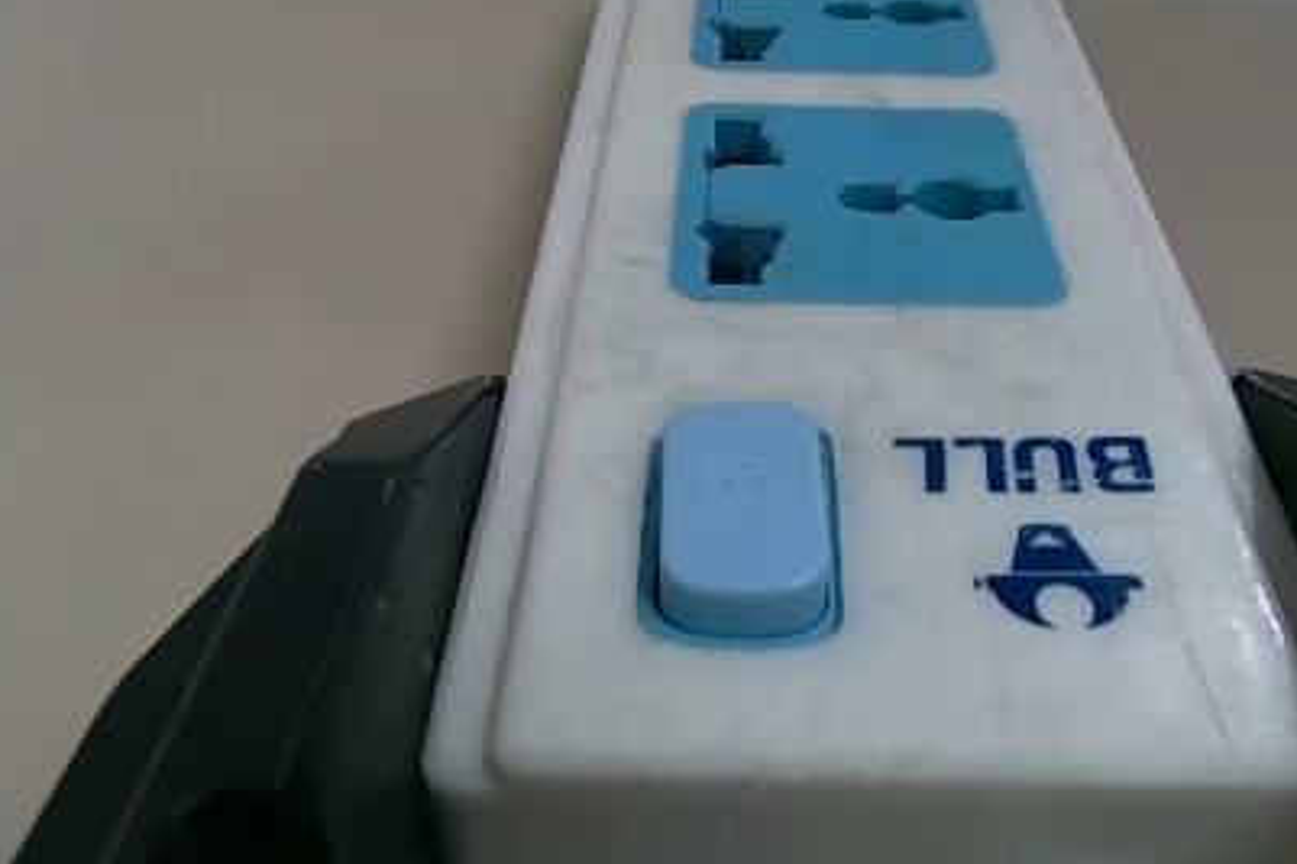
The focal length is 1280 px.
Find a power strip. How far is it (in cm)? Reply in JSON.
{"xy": [881, 687], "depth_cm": 7.4}
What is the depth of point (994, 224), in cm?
11.3
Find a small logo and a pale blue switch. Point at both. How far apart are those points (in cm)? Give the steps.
Small logo: at (1052, 558), depth ≈ 8.2 cm
Pale blue switch: at (745, 535), depth ≈ 7.9 cm
Difference in the image plane ≈ 2.0 cm
Depth difference = 8.2 − 7.9 = 0.3 cm
Distance = √(difference in the image plane² + depth difference²) = √(2.0² + 0.3²) = 2.0 cm
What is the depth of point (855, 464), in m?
0.088
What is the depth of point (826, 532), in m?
0.079
